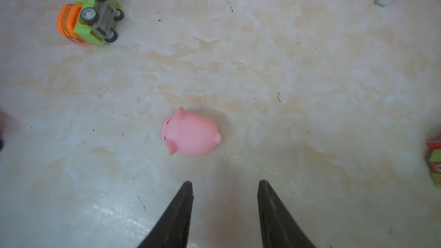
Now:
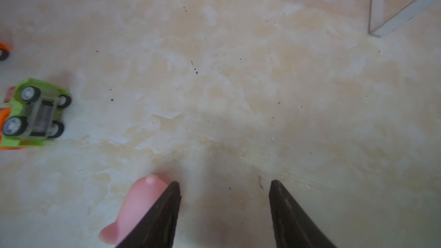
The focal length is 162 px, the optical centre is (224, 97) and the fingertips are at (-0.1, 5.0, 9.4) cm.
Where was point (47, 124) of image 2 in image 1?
[107, 27]
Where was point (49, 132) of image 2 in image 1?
[107, 34]
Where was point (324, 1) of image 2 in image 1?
out of view
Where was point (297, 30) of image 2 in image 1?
out of view
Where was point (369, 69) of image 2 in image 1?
[371, 29]
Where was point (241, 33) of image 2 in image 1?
out of view
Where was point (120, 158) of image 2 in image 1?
[165, 65]
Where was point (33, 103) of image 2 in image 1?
[101, 3]
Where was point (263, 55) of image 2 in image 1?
[288, 5]
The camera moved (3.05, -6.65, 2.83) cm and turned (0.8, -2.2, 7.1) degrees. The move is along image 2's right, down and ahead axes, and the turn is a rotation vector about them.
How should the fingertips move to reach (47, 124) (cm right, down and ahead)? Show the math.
In image 1: (107, 27)
Lens distortion: small
With the camera's turn undone = (107, 27) rotated by (-0.8, 2.2, -7.1) degrees = (110, 46)
Parallax in y = 46 - 124 = -78 px
Pixels from centre = 46 - 97 = -51 px
Depth = (focal length × move down - pixels from centre × move ahead) / parallax = (162 × (-6.65) - (-51) × 2.83) / (-78) = (-1077.3 - (-144.33)) / (-78) = -932.97 / (-78) = 12.0 cm
Right of the camera = (x - centre x) × depth / focal length = (47 - 224) × 12.0 / 162 = -13.1 cm
Down from the camera = (y - centre y) × depth / focal length = (124 - 97) × 12.0 / 162 = 2.0 cm
From the fingertips = (right, down, depth) - fingertips = (-13.1, 2.0, 12.0) - (-0.1, 5.0, 9.4) = (-13.0, -3.0, 2.6) cm
Between the fingers? no
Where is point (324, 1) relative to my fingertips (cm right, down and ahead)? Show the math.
In image 1: out of view, so can't triangulate
Estimated depth ≈ 17.1 cm
Right of the camera ≈ 10.6 cm
Down from the camera ≈ -9.5 cm
From the fingertips = (right, down, depth) - fingertips = (10.6, -9.5, 17.1) - (-0.1, 5.0, 9.4) = (10.7, -14.5, 7.7) cm
Between the fingers? no
